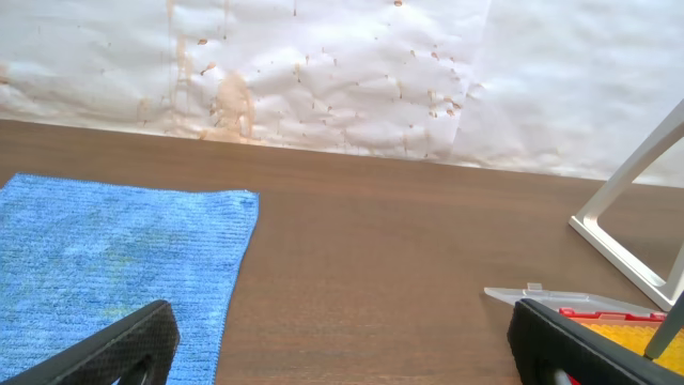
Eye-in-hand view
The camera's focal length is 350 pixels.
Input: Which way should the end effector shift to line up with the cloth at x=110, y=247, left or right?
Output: Left.
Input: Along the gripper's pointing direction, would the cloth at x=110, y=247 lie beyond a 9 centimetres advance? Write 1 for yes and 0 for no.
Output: 1
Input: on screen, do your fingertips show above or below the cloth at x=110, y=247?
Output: Below.
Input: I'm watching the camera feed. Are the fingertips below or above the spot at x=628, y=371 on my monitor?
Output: Above.
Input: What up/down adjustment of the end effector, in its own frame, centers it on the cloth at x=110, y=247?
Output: 12.5 centimetres down.
